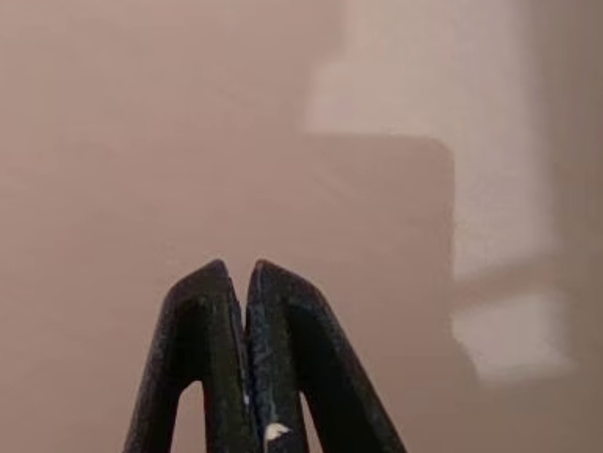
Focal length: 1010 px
Q: Find the depth of the point at (412, 140). I need it in centimetres. Use a full sentence.
A: Measured from the camera, the point at (412, 140) is 17.6 cm away.
Q: What distance is there between the point at (118, 273) and the point at (55, 202)? I need it in centimetres. Use a full sentence.
A: The point at (55, 202) lies at a distance from the point at (118, 273) of about 1.7 cm.
Q: Distance of the point at (55, 202) from the lens? I need it in centimetres. Use a full sentence.
A: Along the camera's viewing axis, the point at (55, 202) is 18.0 cm out.
Q: How far are the point at (226, 224) and the point at (370, 174) from each other? I need it in centimetres. Use a full sentence.
A: Between the point at (226, 224) and the point at (370, 174), the distance is 2.6 cm.
Q: Tell me the distance between the camera and the point at (226, 224). I need it in centimetres. Use a full sentence.
A: In this image, the depth of the point at (226, 224) is roughly 17.9 cm.
